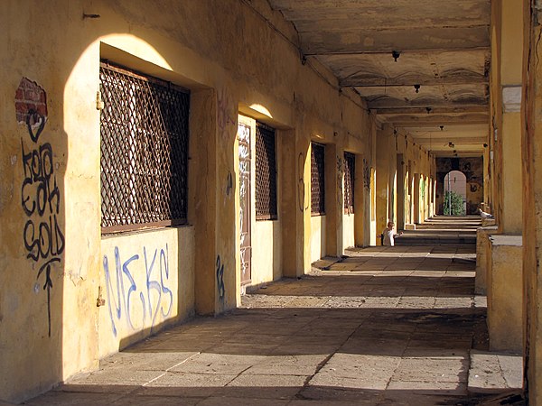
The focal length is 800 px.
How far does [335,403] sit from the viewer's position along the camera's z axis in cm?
526

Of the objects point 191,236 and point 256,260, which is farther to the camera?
point 256,260

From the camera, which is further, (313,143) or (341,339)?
(313,143)

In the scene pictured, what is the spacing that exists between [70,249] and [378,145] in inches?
775

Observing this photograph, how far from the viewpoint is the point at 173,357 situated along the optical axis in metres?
6.75

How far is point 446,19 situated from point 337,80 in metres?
4.83

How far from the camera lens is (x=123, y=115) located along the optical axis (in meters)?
7.33

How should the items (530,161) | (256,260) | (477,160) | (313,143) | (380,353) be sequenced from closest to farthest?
(530,161) → (380,353) → (256,260) → (313,143) → (477,160)

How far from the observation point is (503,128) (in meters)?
7.71

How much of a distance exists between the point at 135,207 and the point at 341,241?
405 inches

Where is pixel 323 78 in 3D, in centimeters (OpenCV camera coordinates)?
(102, -241, 1557)

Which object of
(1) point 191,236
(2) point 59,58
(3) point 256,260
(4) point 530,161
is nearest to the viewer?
(4) point 530,161

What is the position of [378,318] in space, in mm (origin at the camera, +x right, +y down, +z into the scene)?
(1205, 1296, 9047)

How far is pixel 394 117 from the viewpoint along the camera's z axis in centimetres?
2459

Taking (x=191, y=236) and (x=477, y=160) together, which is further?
(x=477, y=160)

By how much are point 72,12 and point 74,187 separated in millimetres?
1293

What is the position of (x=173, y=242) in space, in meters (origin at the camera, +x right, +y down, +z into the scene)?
(-1.01, 0.41, 8.40)

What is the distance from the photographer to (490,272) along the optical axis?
23.3 feet

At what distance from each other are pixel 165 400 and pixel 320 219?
11.3 m

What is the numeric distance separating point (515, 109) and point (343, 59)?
8.03 meters

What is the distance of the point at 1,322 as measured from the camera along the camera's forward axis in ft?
16.3

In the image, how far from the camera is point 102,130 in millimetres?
6926

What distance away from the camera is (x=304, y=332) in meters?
8.12
